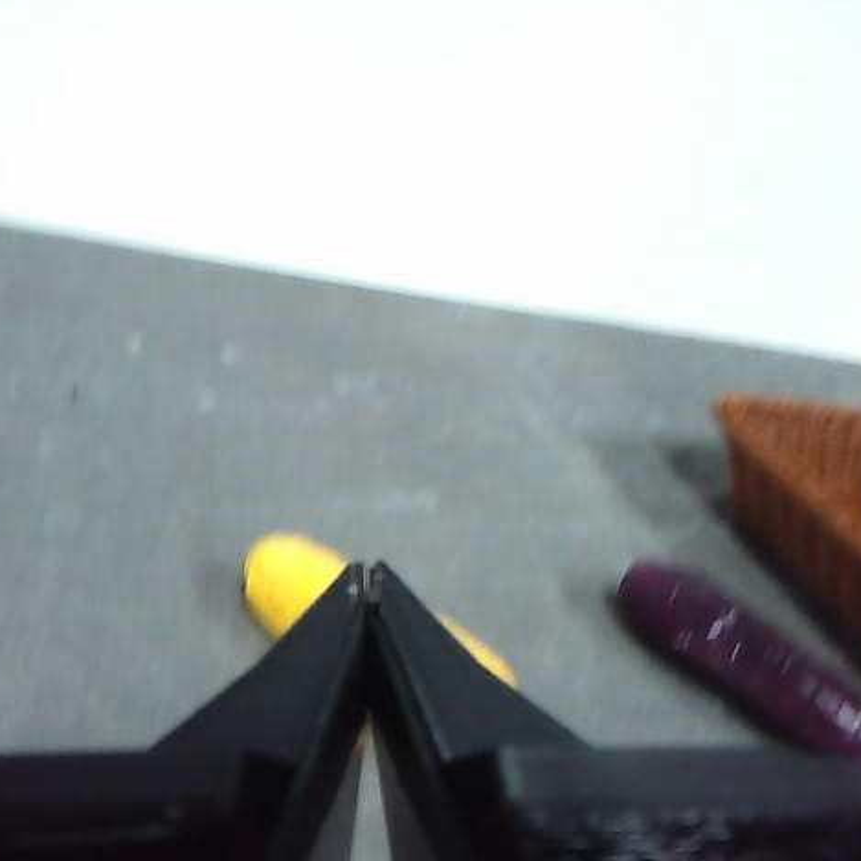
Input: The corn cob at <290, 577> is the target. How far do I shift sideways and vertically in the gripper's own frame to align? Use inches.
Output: The alignment correction needed for the corn cob at <290, 577> in the gripper's own frame is 1.2 in to the left and 4.3 in down.
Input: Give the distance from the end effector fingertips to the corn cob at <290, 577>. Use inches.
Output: 8.6 in, roughly.
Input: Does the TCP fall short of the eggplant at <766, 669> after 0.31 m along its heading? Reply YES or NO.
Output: NO
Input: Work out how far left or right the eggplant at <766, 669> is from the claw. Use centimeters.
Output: Roughly 17.5 cm to the right for the eggplant at <766, 669>.
